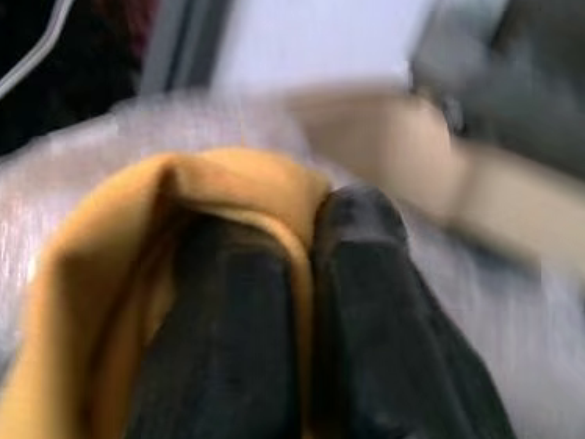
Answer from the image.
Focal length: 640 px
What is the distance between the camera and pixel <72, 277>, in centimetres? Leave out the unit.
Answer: 7.4
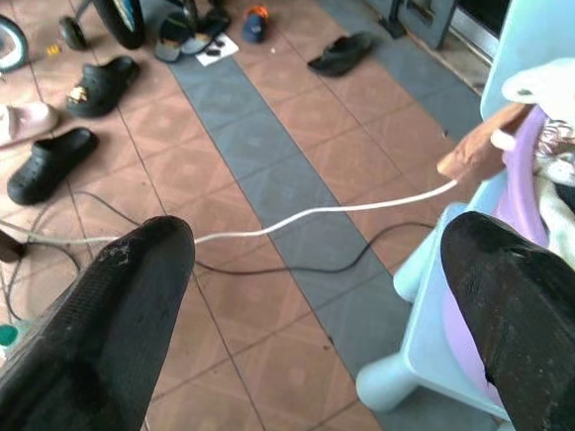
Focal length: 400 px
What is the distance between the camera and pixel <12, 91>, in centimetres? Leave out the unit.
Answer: 117.6
